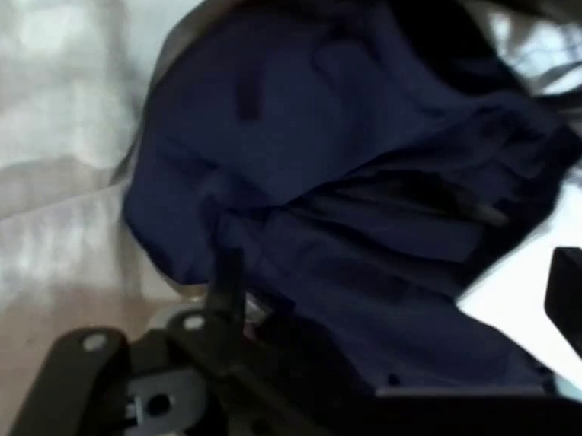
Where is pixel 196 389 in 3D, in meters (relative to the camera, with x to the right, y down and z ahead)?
(-0.019, 0.035, 0.115)

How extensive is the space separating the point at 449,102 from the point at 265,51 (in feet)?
0.201

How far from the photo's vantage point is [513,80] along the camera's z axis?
0.204 metres

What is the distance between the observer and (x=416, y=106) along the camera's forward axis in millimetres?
177

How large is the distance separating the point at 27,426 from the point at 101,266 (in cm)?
12.6

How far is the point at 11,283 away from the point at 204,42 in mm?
101

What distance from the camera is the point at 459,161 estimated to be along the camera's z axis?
217 millimetres

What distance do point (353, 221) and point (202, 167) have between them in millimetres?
70

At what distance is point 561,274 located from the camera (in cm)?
15.1

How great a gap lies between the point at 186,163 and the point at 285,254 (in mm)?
73

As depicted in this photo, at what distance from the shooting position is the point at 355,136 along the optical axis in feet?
0.617

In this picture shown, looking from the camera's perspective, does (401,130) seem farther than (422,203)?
No

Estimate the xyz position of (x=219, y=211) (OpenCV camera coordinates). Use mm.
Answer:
(-28, -2, 220)

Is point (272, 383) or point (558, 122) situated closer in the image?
point (272, 383)

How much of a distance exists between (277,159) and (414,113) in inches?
1.95

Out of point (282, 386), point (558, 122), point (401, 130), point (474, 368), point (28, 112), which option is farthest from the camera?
point (474, 368)

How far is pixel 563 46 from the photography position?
0.648ft

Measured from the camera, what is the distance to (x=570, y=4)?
178mm

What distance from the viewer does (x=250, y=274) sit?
0.268 meters

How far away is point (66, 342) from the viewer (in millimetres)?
107

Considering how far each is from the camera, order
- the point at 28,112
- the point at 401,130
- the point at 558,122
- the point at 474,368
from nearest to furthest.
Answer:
the point at 28,112
the point at 401,130
the point at 558,122
the point at 474,368

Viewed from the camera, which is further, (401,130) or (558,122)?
(558,122)

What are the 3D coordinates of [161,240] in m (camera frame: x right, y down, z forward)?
(-0.050, 0.009, 0.216)
